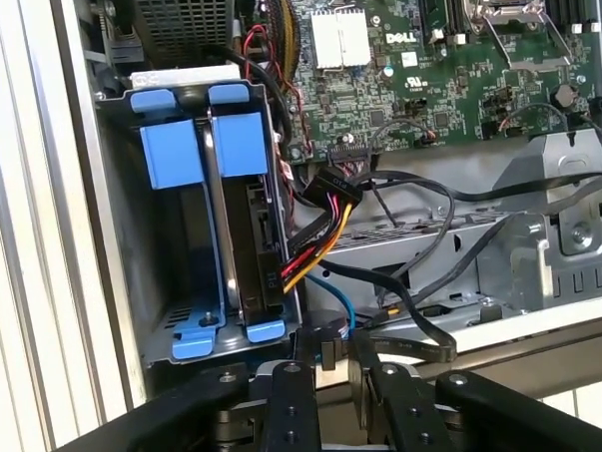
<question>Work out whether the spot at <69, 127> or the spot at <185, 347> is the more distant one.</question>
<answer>spot at <69, 127></answer>
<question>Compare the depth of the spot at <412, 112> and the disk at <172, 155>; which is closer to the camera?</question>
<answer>disk at <172, 155></answer>
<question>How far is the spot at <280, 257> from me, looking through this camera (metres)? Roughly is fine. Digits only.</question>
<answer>0.18</answer>
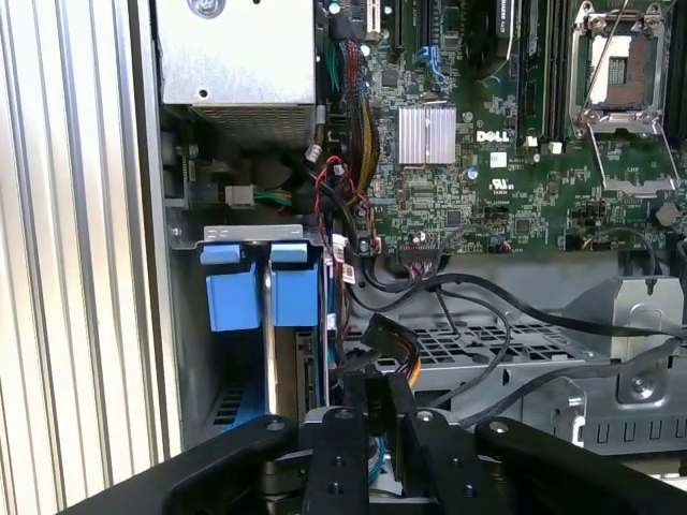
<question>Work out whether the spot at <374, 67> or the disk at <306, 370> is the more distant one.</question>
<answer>spot at <374, 67></answer>
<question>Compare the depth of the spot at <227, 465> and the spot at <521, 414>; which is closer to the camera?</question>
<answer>spot at <227, 465></answer>
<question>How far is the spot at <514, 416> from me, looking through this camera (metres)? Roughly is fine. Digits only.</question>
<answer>0.27</answer>
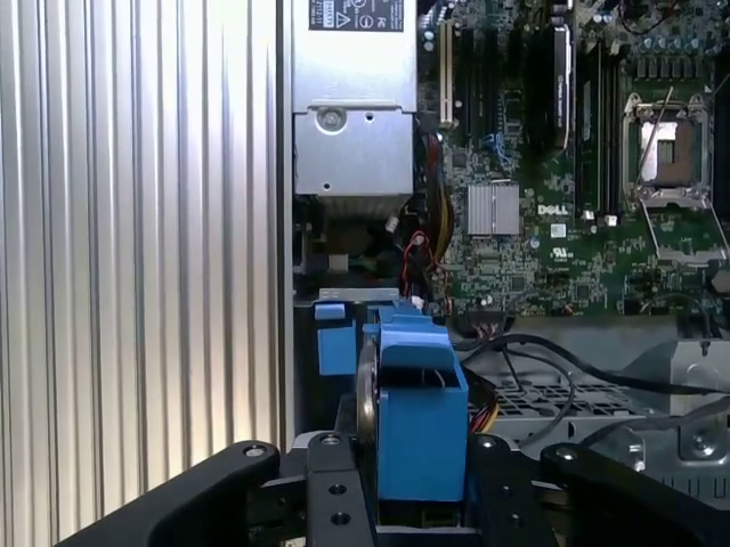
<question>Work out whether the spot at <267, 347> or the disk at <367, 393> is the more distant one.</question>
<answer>spot at <267, 347></answer>
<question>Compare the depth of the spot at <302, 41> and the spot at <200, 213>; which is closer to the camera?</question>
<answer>spot at <302, 41></answer>
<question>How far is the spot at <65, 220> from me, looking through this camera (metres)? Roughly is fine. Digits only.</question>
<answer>0.39</answer>
